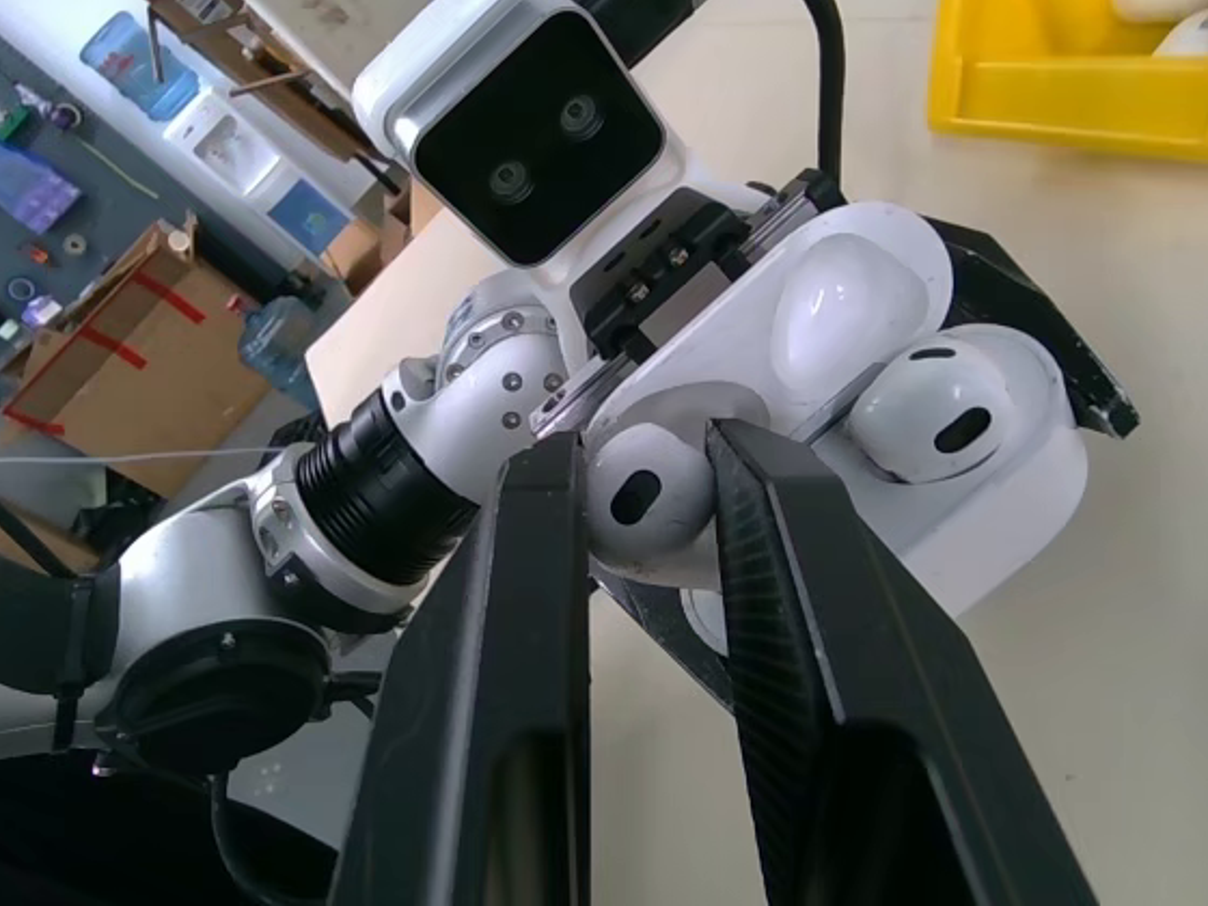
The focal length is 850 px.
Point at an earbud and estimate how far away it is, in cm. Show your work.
Location: (935, 415)
Edge pixels: (881, 469), (991, 359)
Size in pixels = sqrt((991 - 881)**2 + (469 - 359)**2) = 156 px
Actual size ~ 2.1 cm
Depth = focal length * actual size / size in pixels = 850 * 2.1 / 156 = 11.4 cm
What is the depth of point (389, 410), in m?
0.256
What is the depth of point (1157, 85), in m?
0.243
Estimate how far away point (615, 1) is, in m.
0.159
